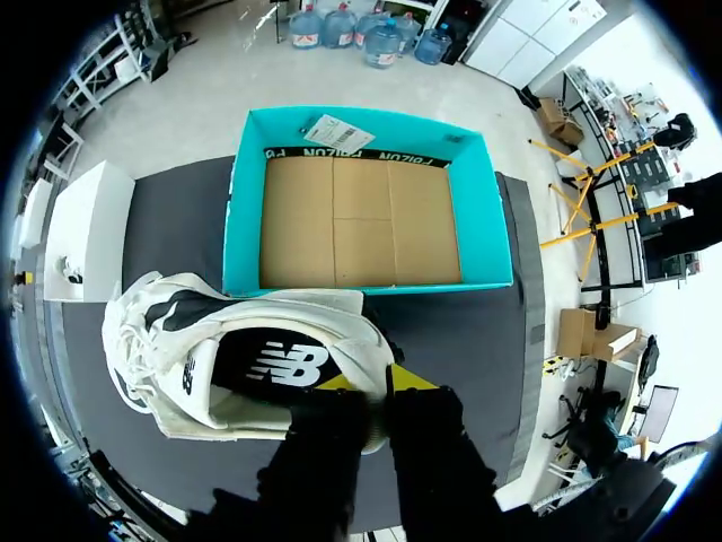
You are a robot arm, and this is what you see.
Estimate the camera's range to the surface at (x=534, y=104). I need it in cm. I'd say 181.9 cm.
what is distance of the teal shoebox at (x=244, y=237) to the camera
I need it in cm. Its depth is about 30.3 cm.
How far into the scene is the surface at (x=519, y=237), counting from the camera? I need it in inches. Depth: 21.1 in.
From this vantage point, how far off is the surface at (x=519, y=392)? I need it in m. The camera is 0.497 m from the surface at (x=519, y=392).
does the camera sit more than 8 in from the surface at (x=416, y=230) Yep.
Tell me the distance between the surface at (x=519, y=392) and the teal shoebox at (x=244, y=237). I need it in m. Approximately 0.706 m.
